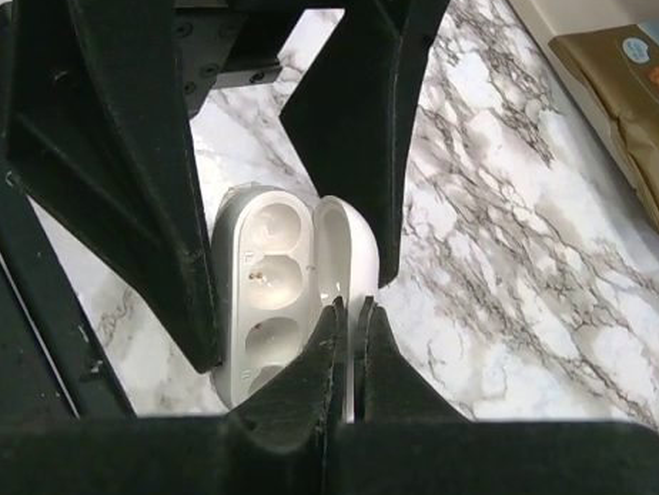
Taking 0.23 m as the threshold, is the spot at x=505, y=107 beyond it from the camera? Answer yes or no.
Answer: yes
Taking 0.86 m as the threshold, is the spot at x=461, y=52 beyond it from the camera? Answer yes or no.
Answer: no
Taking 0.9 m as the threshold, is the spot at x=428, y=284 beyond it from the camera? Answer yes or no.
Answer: no
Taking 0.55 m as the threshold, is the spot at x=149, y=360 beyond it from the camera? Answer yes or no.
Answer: no
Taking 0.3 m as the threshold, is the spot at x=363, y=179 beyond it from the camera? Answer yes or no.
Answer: no
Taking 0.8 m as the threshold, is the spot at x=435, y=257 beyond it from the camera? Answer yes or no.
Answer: no
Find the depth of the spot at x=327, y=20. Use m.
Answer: Maybe 0.480 m.
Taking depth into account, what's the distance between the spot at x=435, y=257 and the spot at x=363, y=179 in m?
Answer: Roughly 0.269 m.
